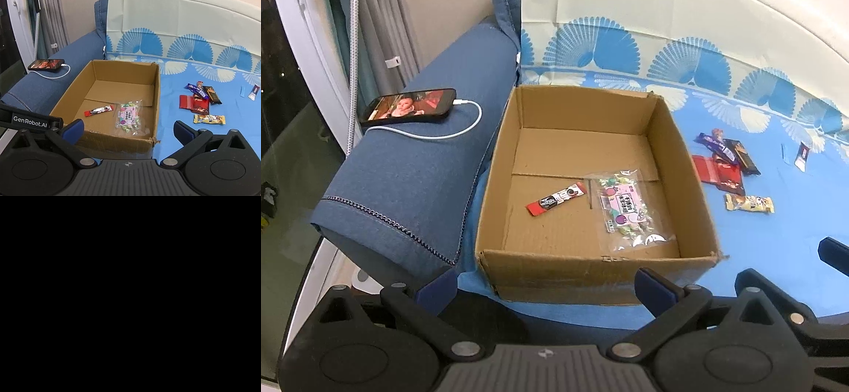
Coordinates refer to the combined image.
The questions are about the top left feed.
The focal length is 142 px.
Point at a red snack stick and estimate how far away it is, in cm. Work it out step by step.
Pixel: (99, 111)
Opposite edges: (84, 114), (113, 107)
Apparent size = sqrt((113 - 84)**2 + (114 - 107)**2) = 30 px
Actual size ~ 10.7 cm
Distance from the camera = focal length * actual size / apparent size = 142 * 10.7 / 30 = 50.6 cm
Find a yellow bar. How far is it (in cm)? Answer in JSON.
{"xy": [209, 119], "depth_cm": 42.7}
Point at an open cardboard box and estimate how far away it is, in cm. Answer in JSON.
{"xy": [157, 97], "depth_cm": 38.3}
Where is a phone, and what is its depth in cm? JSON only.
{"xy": [46, 64], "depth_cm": 48.5}
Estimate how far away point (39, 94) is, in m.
0.398
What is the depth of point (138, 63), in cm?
54.8
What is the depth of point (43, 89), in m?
0.417
